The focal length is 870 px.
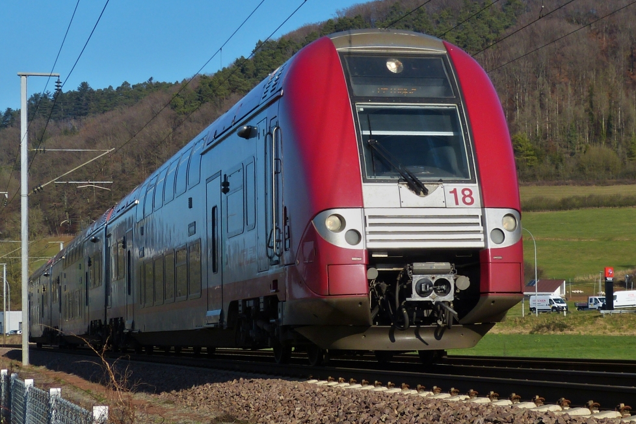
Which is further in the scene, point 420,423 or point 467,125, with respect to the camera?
point 467,125

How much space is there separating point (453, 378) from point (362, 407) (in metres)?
1.77

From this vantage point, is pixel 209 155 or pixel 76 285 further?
pixel 76 285

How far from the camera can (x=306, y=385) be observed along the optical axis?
10475 mm

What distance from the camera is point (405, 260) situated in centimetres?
1031

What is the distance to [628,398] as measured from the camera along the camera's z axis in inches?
303

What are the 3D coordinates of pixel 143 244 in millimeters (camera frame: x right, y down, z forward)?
(-3903, 719, 19368)

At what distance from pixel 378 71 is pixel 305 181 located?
193 cm

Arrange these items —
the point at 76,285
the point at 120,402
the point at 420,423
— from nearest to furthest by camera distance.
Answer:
the point at 120,402, the point at 420,423, the point at 76,285

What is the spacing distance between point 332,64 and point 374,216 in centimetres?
223

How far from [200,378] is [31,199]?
4101 cm

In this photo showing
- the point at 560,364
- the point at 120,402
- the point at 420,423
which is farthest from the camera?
the point at 560,364

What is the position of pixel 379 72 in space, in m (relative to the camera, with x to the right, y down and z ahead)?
(0.79, -1.79, 11.09)

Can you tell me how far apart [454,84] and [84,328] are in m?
20.4

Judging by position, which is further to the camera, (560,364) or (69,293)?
(69,293)

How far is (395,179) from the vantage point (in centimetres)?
1018

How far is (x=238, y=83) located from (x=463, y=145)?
56766 millimetres

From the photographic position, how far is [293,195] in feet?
34.2

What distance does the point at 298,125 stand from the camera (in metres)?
10.6

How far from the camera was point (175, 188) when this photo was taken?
660 inches

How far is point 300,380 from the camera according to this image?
1175 cm

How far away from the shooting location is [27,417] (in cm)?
771

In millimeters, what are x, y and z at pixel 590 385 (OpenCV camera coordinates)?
(2497, 1596, 7970)
